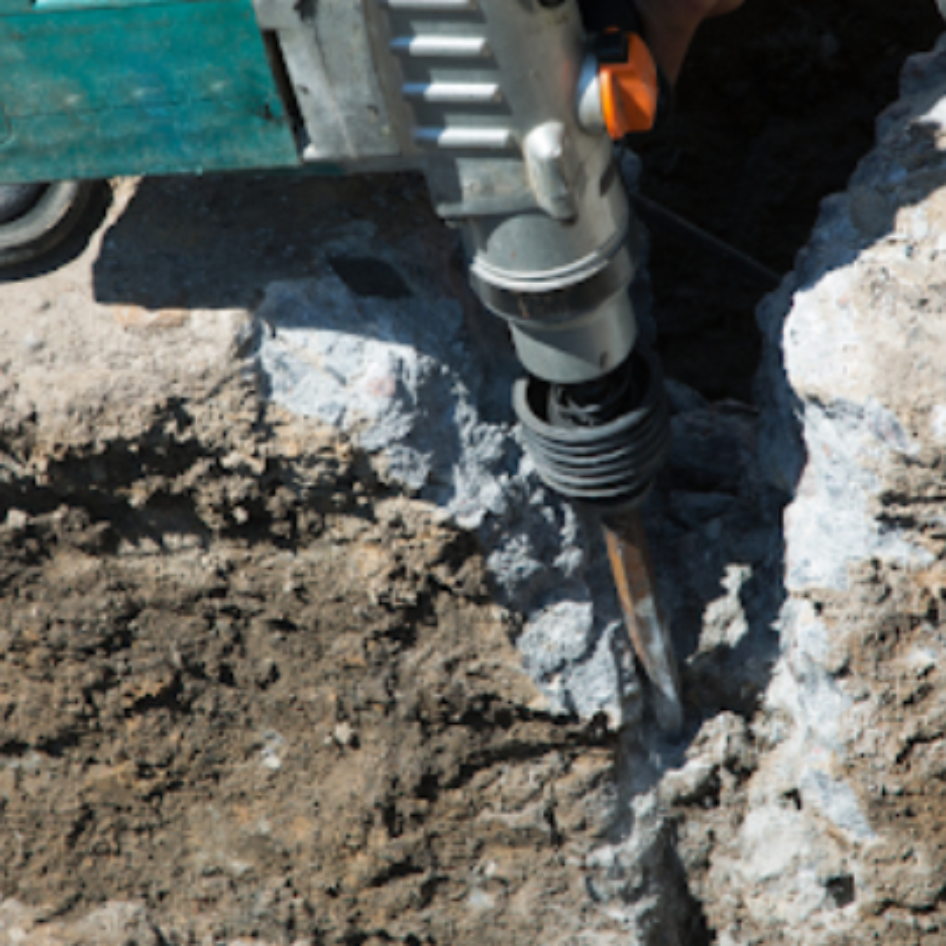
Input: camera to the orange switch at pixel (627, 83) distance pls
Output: 106.4 cm
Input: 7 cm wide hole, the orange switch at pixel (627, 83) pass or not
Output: Yes
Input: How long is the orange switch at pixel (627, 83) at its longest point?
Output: 5.4 cm
